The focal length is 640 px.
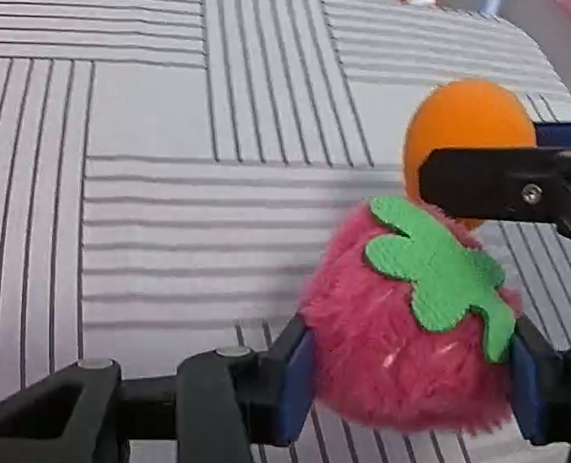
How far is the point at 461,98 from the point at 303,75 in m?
0.143

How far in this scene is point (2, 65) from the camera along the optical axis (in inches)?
10.56

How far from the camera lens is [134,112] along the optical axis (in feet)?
0.888

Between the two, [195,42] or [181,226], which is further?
[195,42]

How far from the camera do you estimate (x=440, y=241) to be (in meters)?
0.150

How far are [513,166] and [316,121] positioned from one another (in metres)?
0.159

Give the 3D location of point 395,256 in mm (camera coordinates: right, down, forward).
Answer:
(25, 6, 146)

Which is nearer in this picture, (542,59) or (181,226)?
(181,226)

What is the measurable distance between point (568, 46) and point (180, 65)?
86.3 cm

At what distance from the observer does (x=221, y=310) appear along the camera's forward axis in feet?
0.736

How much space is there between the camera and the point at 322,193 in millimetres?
267

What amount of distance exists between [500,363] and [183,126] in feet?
0.603

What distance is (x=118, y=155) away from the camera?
0.255m

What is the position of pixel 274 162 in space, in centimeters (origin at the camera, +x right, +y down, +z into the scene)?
(-0.5, -2.9, 27.2)

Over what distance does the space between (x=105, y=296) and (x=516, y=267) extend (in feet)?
0.560

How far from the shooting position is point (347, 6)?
35.7 centimetres

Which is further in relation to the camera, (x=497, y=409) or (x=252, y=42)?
(x=252, y=42)

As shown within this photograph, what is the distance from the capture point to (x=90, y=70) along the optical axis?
0.280 m

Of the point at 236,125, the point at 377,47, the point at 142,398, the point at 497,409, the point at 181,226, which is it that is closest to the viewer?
the point at 142,398

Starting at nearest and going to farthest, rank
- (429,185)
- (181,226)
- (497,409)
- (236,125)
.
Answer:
(497,409)
(429,185)
(181,226)
(236,125)

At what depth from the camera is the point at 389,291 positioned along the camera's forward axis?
141 millimetres

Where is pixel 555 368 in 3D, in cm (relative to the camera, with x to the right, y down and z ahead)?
(4.9, 2.6, 10.9)

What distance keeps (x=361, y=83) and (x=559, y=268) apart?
0.135 meters
